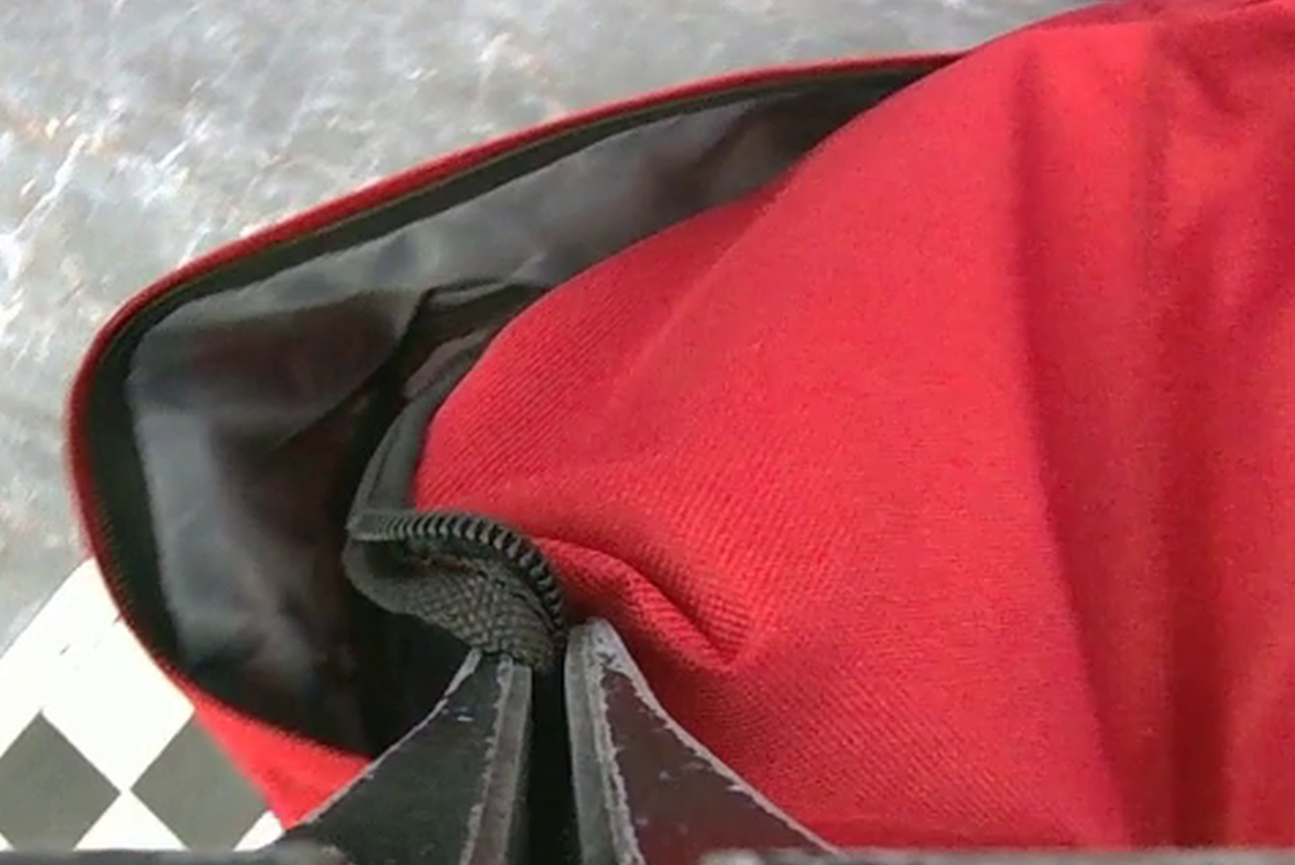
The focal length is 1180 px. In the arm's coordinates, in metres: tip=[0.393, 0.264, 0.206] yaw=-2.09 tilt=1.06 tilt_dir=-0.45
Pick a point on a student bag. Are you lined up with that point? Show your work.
Student bag: at (1190, 394)
Spot straight below the gripper: (631, 676)
Offset right in the picture ≈ 0.107 m
Offset up in the picture ≈ 0.046 m
Picture right, in the arm's axes = (cos(yaw), sin(yaw)) = (cos(-2.09), sin(-2.09)) = (-0.496, -0.868)
Picture up, in the arm's axes = (-sin(yaw), cos(yaw)) = (0.868, -0.496)
Move = offset right * picture right + offset up * picture up = 0.107 * (-0.496, -0.868) + 0.046 * (0.868, -0.496) = (-0.013, -0.116) m
Target = tip + move = (0.393, 0.264) + (-0.013, -0.116) = (0.380, 0.148) m
Distance to move = sqrt((-0.013)^2 + (-0.116)^2) = 0.117 m
Lined up (within 0.02 m)? 0.117 >= 0.02, so no
